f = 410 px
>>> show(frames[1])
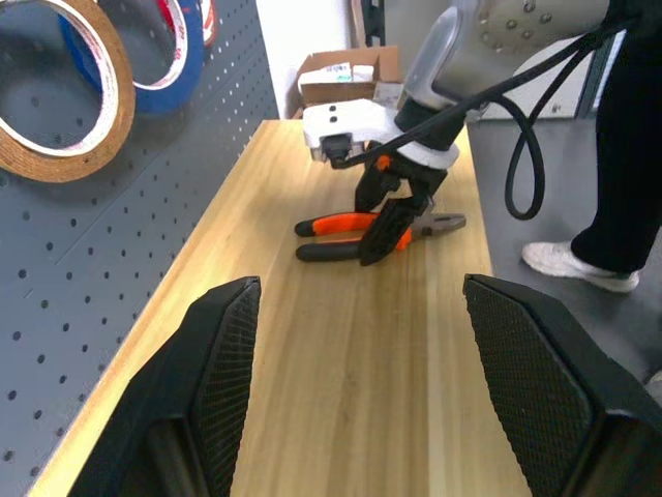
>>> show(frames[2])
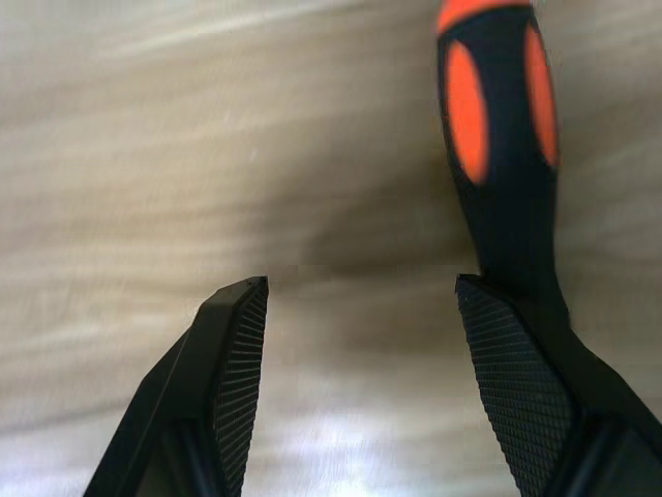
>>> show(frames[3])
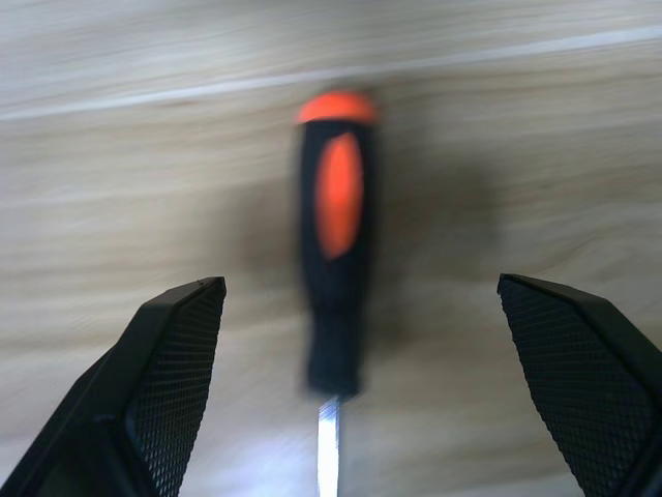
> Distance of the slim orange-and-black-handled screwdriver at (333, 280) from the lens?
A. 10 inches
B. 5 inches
B
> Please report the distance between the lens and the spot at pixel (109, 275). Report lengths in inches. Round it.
5 inches.
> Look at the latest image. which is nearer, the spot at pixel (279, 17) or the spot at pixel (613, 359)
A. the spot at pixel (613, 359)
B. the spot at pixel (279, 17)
A
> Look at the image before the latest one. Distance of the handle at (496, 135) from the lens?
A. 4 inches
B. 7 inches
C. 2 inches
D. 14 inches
A
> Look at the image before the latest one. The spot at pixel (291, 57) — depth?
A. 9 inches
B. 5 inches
B
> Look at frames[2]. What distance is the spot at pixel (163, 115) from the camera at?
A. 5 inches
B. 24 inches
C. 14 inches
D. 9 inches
A
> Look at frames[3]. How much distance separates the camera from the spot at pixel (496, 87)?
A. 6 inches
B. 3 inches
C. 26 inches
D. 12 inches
A
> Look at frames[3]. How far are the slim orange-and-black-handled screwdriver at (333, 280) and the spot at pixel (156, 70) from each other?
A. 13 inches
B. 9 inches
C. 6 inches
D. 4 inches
D
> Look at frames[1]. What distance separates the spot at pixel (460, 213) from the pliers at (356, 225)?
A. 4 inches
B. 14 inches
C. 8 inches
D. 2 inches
A
